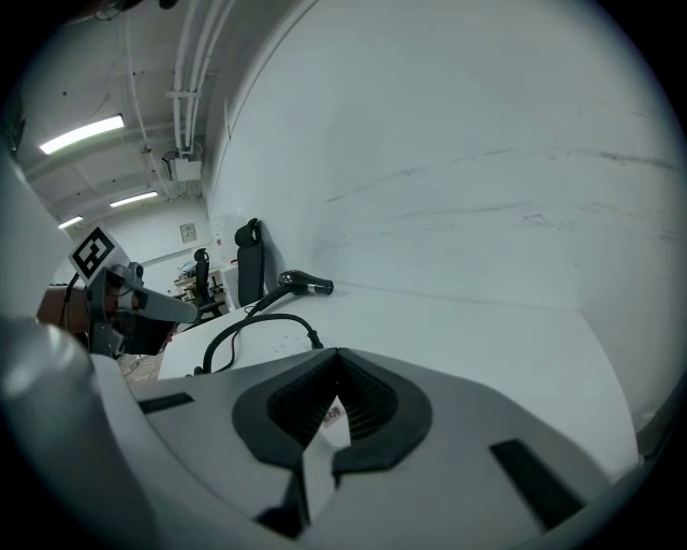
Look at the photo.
What distance separates the dryer at (304, 284) from the camera? Give it in inches. No need to be exact. Answer in a sentence.

In this image, the depth of the dryer at (304, 284) is roughly 22 inches.

Estimate the distance between the camera and the point at (337, 141). Give it in inches. No need to be exact. Answer in a sentence.

From the viewpoint of this photo, the point at (337, 141) is 17 inches away.

hey which is further back, the point at (434, 225) or the point at (293, 177)
Answer in a sentence.

Of the point at (434, 225) and the point at (293, 177), the more distant from the viewpoint is the point at (293, 177).

What's the distance to the point at (333, 272) from the camera position? Give it in inches. No need to be exact. Answer in a sentence.

The point at (333, 272) appears at a camera distance of 25 inches.

Say which is nearer to the lens: the point at (242, 242) or the point at (456, 373). Answer in a sentence.

The point at (242, 242) and the point at (456, 373) differ in depth, and the closer of them is the point at (456, 373).

camera to the point at (280, 159) distance pls
Give it in inches. No need to be exact. Answer in a sentence.

The range from the camera to the point at (280, 159) is 26 inches.

Please compute the straight-line distance between the dryer at (304, 284) and the point at (280, 159). Give it in inches. No need to be exact. Answer in a sentence.

The estimated distance from the point at (280, 159) to the dryer at (304, 284) is 25 inches.

